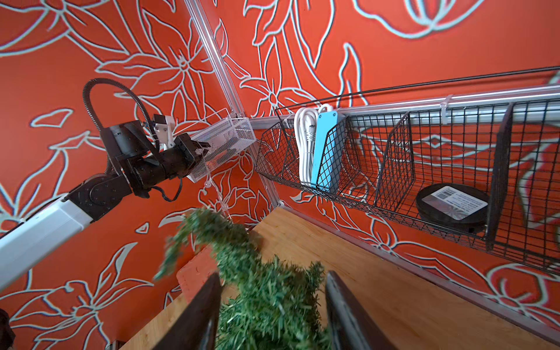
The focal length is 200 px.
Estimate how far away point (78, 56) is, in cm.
51.4
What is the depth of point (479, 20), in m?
0.24
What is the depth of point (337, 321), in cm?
8.0
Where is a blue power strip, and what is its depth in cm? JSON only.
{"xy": [329, 118], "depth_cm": 40.0}
